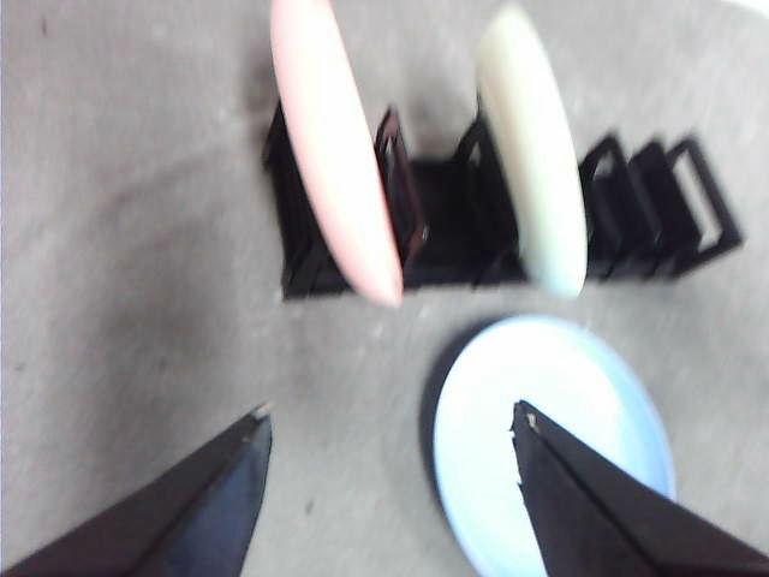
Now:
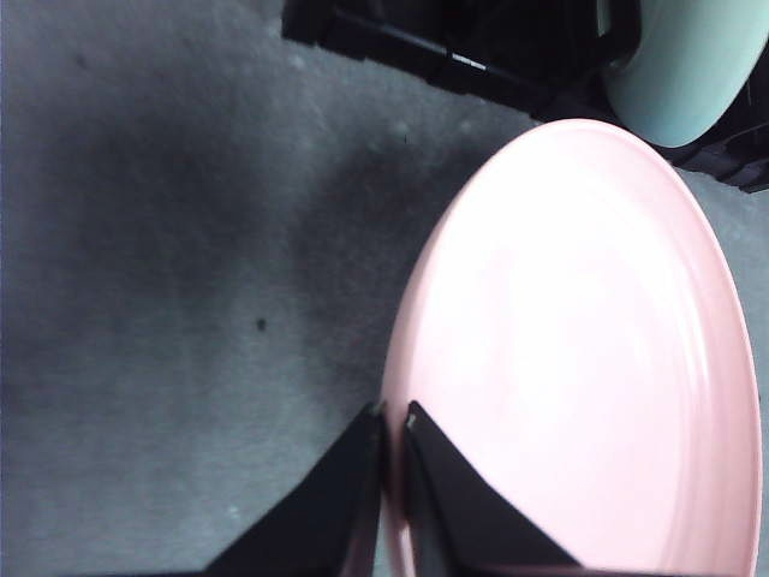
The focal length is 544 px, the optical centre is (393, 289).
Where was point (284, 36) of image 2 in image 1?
[285, 299]
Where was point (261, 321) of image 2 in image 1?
[307, 506]
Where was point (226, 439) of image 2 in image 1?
out of view
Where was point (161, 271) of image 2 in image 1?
hidden
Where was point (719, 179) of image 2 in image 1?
[644, 281]
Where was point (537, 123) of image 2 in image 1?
[478, 291]
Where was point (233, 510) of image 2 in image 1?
out of view
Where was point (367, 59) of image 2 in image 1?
[343, 293]
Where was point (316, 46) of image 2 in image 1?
[307, 298]
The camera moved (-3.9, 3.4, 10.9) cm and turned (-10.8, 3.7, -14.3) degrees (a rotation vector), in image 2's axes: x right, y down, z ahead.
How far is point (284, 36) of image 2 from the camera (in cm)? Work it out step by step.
Same point in image 1: (285, 299)
Lens distortion: small
Without the rotation = (285, 299) rotated by (10.8, -3.7, 14.3) degrees = (260, 163)
Parallax in y = 163 − 36 = 127 px
Pixels from centre = 163 − 289 = -126 px
Depth = (focal length × move down − pixels from centre × move ahead) / parallax = (544 × 3.4 − (-126) × 10.9) / 127 = (1849.6 − (-1373.4)) / 127 = 3223 / 127 = 25.4 cm
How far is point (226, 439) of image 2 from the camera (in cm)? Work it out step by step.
Same point in image 1: out of view, so can't triangulate
Depth by eye ≈ 21.8 cm
